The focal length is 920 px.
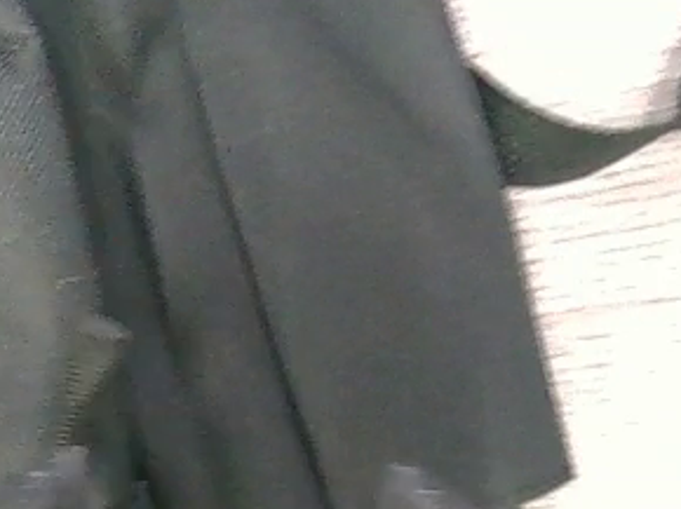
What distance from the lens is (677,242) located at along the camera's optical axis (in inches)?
9.10

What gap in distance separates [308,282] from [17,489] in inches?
3.41

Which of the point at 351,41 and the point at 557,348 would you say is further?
the point at 557,348

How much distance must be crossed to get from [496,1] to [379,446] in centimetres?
12.4

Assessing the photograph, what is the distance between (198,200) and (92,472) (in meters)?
0.06

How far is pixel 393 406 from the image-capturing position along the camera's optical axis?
7.55 inches

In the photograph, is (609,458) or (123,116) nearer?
(123,116)

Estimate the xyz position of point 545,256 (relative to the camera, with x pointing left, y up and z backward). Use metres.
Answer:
(-0.051, -0.001, -0.237)

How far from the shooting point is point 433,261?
0.20 meters

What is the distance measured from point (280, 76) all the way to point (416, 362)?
67 millimetres

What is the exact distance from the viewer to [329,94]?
0.20 m

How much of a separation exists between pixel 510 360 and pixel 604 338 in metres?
0.04

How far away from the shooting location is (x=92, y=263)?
0.19m

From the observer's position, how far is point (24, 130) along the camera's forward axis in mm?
189

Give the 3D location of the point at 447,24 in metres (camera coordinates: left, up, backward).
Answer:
(-0.022, 0.048, -0.207)

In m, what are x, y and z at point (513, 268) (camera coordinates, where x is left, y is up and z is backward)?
(-0.036, -0.004, -0.202)

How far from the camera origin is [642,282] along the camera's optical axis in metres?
0.23

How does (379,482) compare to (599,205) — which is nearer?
(379,482)

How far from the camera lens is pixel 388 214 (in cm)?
19.9

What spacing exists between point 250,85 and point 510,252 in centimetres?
6.6

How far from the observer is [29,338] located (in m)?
0.18
